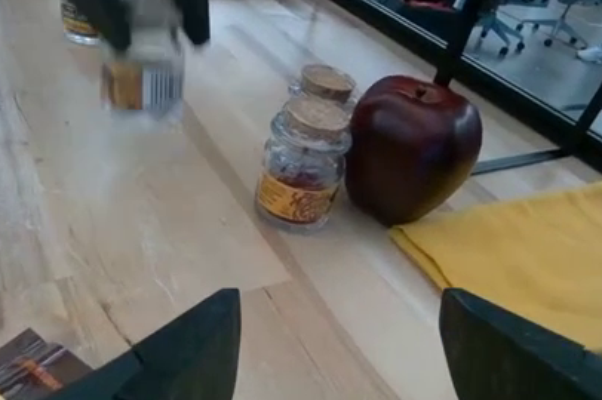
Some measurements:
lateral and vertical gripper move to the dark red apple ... Right 4.3 centimeters and up 2.5 centimeters.
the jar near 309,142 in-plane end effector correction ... Left 0.7 centimeters and up 1.7 centimeters.
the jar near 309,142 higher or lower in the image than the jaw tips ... Higher.
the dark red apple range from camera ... 22.5 centimeters.
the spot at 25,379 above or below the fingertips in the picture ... Below.
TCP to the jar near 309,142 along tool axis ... 12.1 centimeters.
